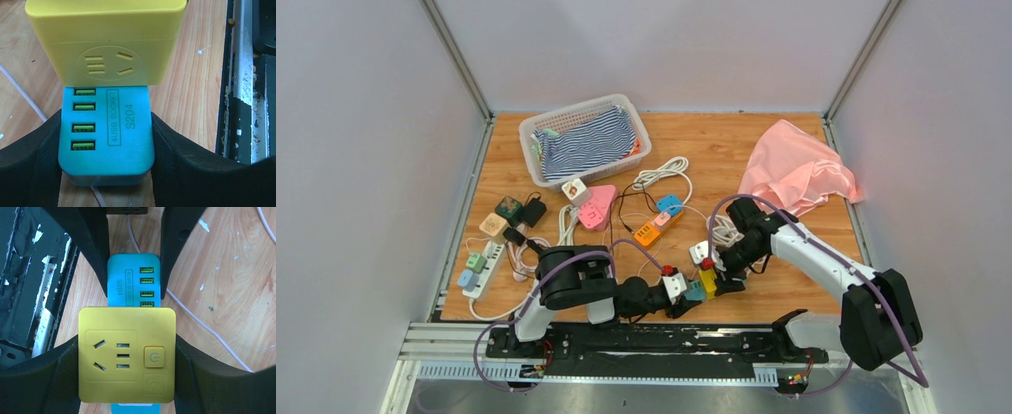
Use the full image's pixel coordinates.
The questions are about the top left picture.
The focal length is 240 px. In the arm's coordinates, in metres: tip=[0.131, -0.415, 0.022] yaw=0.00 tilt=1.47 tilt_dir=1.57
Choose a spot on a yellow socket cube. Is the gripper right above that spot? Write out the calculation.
Yellow socket cube: pixel (104, 13)
Spot straight below the gripper: (109, 115)
Error right in the image ≈ 0.000 m
Error up in the image ≈ 0.000 m
Image right, in the arm's axes = (cos(yaw), sin(yaw)) = (cos(0.00), sin(0.00)) = (1.000, 0.000)
Image up, in the arm's axes = (-sin(yaw), cos(yaw)) = (0.000, 1.000)
Move = error right × image right + error up × image up = 0.000 × (1.000, 0.000) + 0.000 × (0.000, 1.000) = (0.000, 0.000) m
Goal = tip + move = (0.131, -0.415) + (0.000, 0.000) = (0.131, -0.415) m
Length of the move = √(0.000² + 0.000²) = 0.000 m
Lined up (within 0.02 m)? 0.000 < 0.02, so yes
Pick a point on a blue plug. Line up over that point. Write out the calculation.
Blue plug: pixel (107, 138)
Spot straight below the gripper: (109, 115)
Error right in the image ≈ 0.000 m
Error up in the image ≈ -0.023 m
Image right, in the arm's axes = (cos(yaw), sin(yaw)) = (cos(0.00), sin(0.00)) = (1.000, 0.000)
Image up, in the arm's axes = (-sin(yaw), cos(yaw)) = (0.000, 1.000)
Move = error right × image right + error up × image up = 0.000 × (1.000, 0.000) + (-0.023) × (0.000, 1.000) = (0.000, -0.023) m
Goal = tip + move = (0.131, -0.415) + (0.000, -0.023) = (0.131, -0.438) m
Length of the move = √(0.000² + (-0.023)²) = 0.023 m
Lined up before the move (within 0.02 m)? 0.023 ≥ 0.02, so no
